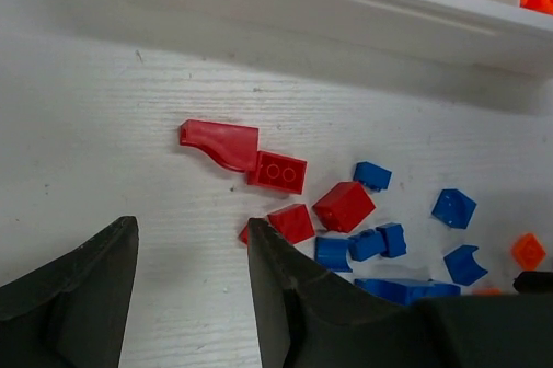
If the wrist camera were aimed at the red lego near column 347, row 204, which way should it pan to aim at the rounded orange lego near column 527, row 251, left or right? right
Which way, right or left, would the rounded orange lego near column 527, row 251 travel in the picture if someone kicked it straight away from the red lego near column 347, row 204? right
